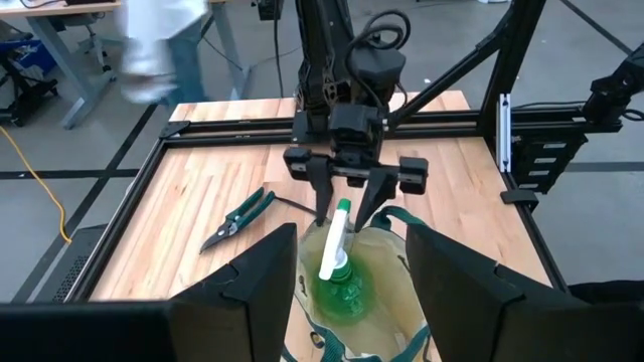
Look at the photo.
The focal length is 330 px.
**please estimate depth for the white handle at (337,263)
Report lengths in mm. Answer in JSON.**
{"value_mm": 379}

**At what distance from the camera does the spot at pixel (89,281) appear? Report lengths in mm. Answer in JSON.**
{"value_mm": 527}

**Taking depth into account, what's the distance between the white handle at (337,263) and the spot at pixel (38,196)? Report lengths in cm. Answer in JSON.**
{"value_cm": 227.2}

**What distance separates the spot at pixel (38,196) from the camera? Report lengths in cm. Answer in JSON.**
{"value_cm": 189.3}

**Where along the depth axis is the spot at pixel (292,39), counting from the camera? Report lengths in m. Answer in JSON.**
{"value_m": 3.025}

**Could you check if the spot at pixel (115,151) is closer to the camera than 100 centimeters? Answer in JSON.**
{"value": false}

